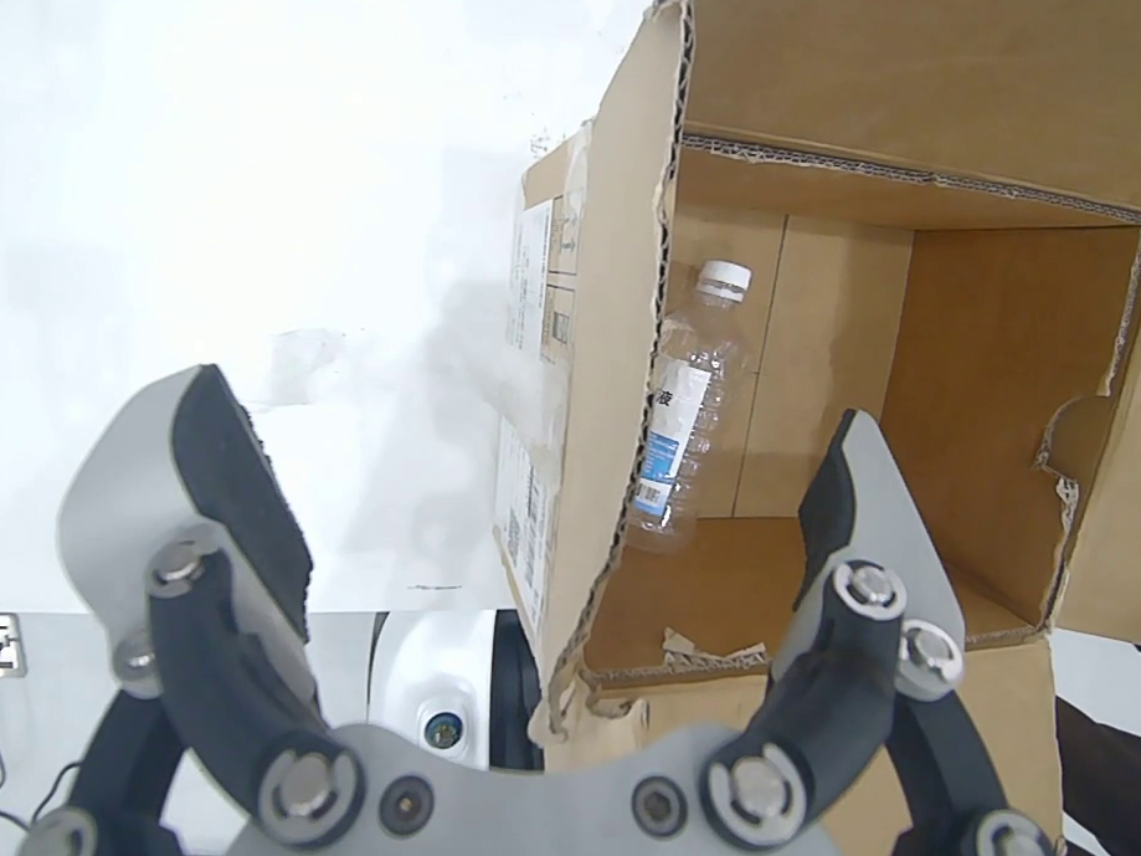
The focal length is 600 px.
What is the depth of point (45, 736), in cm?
96.8
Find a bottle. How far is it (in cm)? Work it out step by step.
Pixel: (702, 352)
Edges: (660, 552), (720, 261)
Span in the image = sqrt((720 - 660)**2 + (552 - 261)**2) = 297 px
Real span ~ 18.1 cm
Distance = focal length * real span / span in the image = 600 * 18.1 / 297 = 36.6 cm
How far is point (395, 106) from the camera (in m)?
0.337
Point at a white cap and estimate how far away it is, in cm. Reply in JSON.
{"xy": [724, 278], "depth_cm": 35.3}
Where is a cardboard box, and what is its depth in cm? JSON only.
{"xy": [950, 96], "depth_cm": 18.1}
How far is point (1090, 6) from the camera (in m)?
0.133
